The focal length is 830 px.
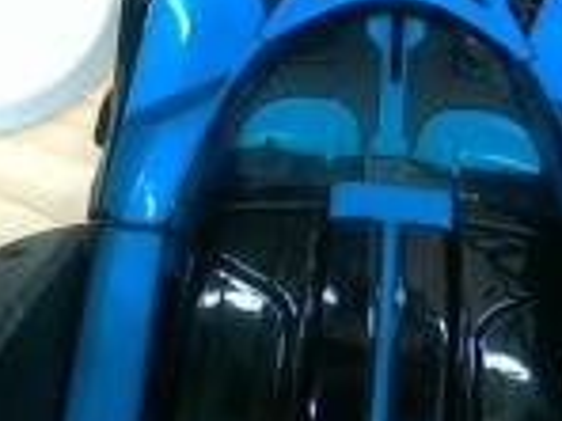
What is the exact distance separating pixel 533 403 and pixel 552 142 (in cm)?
2.8

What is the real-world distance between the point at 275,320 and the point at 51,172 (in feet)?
0.539

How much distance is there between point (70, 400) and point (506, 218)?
0.049m

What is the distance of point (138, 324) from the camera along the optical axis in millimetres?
83

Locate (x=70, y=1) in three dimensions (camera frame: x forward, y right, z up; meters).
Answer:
(0.259, -0.065, 0.065)

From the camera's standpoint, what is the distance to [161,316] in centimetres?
8.5

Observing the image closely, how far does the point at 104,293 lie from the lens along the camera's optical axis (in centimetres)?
8.4

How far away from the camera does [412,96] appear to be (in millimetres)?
92

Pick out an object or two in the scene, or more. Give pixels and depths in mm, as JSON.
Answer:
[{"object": "blue toy car", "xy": [389, 286], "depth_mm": 82}]

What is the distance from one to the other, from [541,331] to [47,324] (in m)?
0.050

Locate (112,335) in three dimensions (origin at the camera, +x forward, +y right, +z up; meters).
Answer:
(0.083, -0.017, -0.013)

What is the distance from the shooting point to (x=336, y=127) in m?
0.092

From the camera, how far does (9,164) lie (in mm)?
235

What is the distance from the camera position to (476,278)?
0.280 feet

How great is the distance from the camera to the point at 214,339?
0.085 metres
